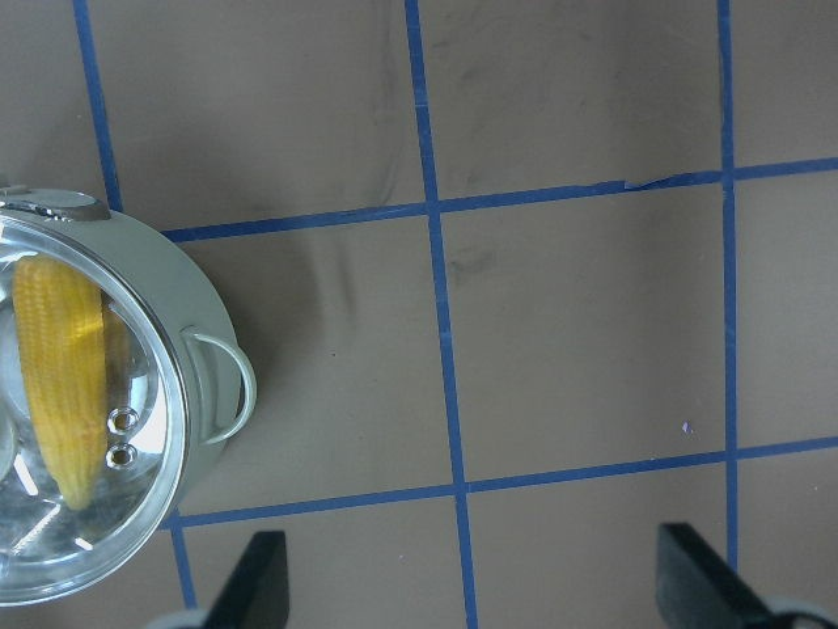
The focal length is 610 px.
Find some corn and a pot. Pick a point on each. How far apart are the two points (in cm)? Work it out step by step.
Corn: pixel (56, 302), depth: about 38.4 cm
Pot: pixel (126, 374), depth: about 43.2 cm
Gap across the image: about 5.5 cm
Depth gap = 43.2 - 38.4 = 4.8 cm
Distance = sqrt(gap across the image^2 + depth gap^2) = sqrt(5.5^2 + 4.8^2) = 7.3 cm
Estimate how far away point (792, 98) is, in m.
0.473
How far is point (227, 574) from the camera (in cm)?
52.5
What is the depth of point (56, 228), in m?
0.345
